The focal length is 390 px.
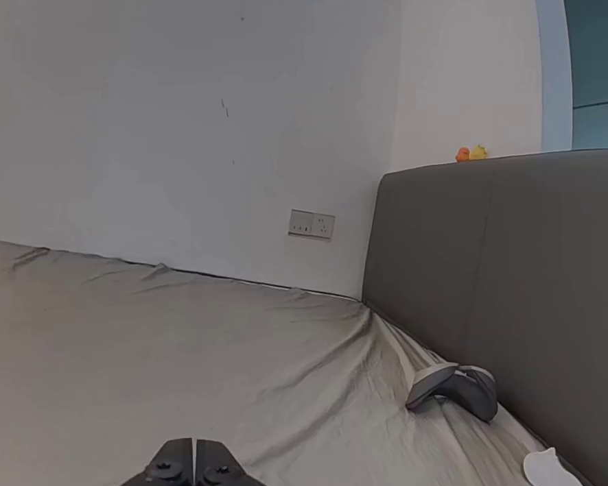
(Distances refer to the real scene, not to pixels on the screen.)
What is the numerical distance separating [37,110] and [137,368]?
126.6cm

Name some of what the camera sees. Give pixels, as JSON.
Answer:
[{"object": "headboard", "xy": [607, 322]}]

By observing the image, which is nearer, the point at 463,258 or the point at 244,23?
the point at 463,258

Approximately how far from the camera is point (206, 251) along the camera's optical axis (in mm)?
1446

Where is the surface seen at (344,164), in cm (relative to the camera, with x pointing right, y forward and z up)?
(16.3, 151.9, 30.3)

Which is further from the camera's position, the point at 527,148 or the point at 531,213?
the point at 527,148

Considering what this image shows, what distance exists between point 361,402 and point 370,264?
0.904m

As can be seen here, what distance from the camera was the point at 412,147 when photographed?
138.8cm

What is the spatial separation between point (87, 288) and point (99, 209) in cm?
52.0

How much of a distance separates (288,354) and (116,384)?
0.374 metres

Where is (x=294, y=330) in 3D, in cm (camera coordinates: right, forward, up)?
(-2.1, 96.6, -21.7)

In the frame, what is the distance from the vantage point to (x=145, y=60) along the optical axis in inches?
51.91

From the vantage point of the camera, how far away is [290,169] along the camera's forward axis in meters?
1.480

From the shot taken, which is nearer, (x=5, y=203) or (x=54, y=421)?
(x=54, y=421)

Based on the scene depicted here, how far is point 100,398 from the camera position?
0.455m

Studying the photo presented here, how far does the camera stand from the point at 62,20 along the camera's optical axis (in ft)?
3.994

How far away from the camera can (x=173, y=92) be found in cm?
135.7

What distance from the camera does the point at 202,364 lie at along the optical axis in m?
0.652
